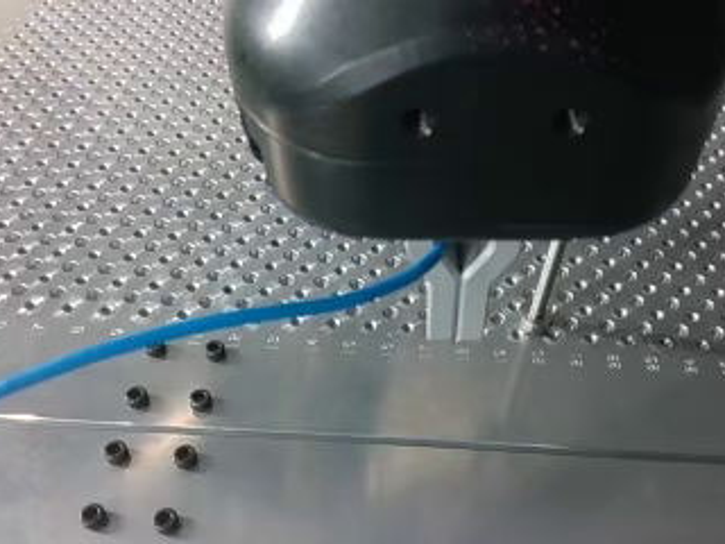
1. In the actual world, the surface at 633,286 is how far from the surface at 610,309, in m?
0.025 m.
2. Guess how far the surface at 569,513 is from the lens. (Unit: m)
0.296 m.
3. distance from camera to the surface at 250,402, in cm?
33.6 cm.
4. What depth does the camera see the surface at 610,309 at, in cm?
37.9 cm.
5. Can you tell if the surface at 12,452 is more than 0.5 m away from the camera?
No.
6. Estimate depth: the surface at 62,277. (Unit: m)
0.392 m.
